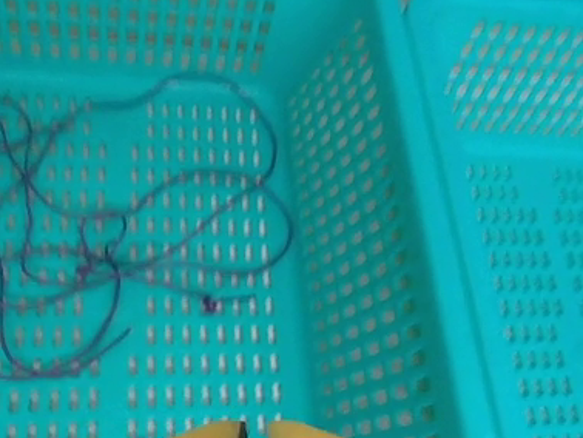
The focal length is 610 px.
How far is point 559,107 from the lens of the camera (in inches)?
15.27

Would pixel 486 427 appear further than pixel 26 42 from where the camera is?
No

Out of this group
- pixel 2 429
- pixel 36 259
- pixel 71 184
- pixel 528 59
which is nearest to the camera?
pixel 2 429

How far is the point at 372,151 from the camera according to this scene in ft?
0.941

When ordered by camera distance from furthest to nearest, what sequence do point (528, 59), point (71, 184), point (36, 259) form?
point (528, 59) → point (71, 184) → point (36, 259)

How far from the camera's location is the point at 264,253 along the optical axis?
33.5 cm

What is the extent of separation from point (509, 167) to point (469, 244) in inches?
7.00

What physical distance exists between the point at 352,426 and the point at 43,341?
0.150 metres

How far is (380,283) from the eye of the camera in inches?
10.65

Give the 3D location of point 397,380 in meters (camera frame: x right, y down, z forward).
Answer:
(0.043, 0.066, 0.253)

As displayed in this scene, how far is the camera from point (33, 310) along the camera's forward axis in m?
0.287

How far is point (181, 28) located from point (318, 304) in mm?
170

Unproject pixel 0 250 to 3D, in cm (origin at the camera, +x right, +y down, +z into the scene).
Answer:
(-14.7, 1.6, 29.5)

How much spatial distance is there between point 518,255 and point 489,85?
10.3 centimetres

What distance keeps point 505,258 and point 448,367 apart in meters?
0.167

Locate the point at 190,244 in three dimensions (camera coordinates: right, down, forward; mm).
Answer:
(-55, 14, 324)

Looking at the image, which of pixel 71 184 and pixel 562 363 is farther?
pixel 562 363

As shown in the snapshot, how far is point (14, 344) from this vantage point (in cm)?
27.8

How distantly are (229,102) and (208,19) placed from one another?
0.053m

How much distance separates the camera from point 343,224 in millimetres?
302

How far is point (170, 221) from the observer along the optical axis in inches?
12.89

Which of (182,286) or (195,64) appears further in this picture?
(195,64)

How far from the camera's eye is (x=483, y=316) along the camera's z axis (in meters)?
0.235
